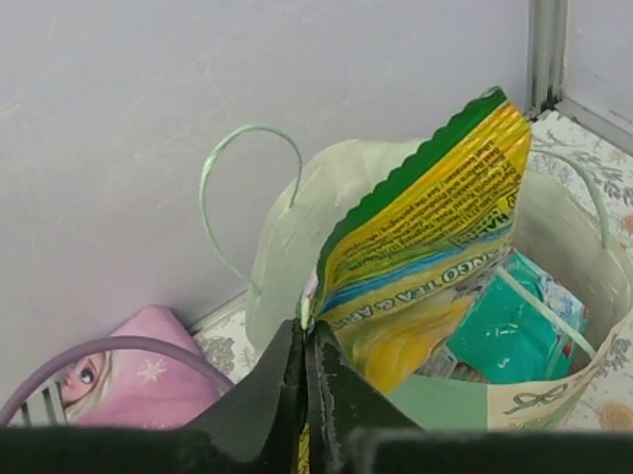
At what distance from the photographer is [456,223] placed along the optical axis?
131 mm

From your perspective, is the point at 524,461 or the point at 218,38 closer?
the point at 524,461

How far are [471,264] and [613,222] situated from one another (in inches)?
21.45

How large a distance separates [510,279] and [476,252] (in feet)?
0.67

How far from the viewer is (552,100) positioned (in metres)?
0.77

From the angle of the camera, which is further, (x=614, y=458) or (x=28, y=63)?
(x=28, y=63)

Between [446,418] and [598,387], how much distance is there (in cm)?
28.6

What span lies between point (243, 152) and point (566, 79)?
43.8 cm

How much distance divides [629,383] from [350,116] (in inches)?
15.18

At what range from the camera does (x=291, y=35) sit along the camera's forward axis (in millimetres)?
546

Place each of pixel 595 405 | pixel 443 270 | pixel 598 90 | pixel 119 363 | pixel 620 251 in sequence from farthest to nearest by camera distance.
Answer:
pixel 598 90 > pixel 119 363 > pixel 595 405 > pixel 620 251 > pixel 443 270

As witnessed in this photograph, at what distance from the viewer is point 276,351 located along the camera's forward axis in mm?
114

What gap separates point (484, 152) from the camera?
0.12 meters

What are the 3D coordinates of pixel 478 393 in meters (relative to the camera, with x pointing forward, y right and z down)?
(0.271, 0.078, 0.076)

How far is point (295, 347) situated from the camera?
0.12m

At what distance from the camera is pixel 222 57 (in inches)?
20.66

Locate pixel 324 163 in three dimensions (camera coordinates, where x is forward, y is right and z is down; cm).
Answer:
(40.4, 0.6, -5.2)

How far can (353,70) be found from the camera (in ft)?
1.99

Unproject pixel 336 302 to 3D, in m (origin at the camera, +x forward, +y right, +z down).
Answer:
(0.140, 0.005, 0.016)

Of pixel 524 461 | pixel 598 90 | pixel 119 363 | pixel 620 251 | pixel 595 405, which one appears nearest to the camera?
pixel 524 461

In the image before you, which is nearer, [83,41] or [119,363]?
[83,41]

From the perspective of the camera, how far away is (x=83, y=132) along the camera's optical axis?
501 millimetres

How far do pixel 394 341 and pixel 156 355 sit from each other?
51.4 centimetres
